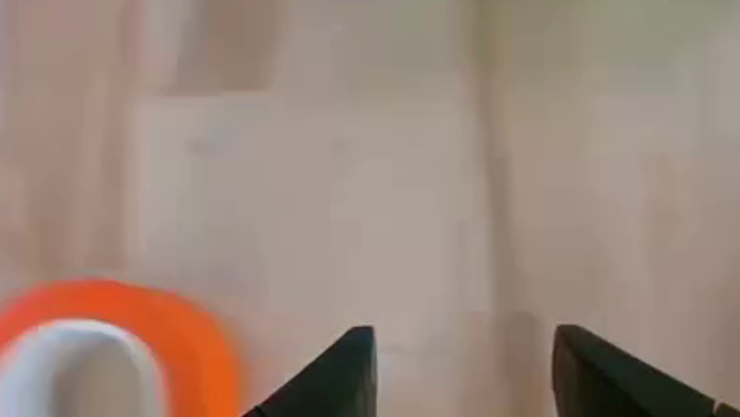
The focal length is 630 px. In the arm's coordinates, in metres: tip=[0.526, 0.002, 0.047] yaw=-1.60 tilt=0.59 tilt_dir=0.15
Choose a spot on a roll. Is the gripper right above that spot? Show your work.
Roll: pixel (87, 383)
Where the gripper would land: (484, 373)
Gap right in the image ≈ -0.104 m
Gap up in the image ≈ -0.003 m
Image right, in the arm's axes = (cos(yaw), sin(yaw)) = (cos(-1.60), sin(-1.60)) = (-0.029, -1.000)
Image up, in the arm's axes = (-sin(yaw), cos(yaw)) = (1.000, -0.029)
Move = gap right × image right + gap up × image up = -0.104 × (-0.029, -1.000) + (-0.003) × (1.000, -0.029) = (0.000, 0.104) m
Goal = tip + move = (0.526, 0.002) + (0.000, 0.104) = (0.526, 0.106) m
Length of the move = √(0.000² + 0.104²) = 0.104 m
Lined up (within 0.02 m)? 0.104 ≥ 0.02, so no
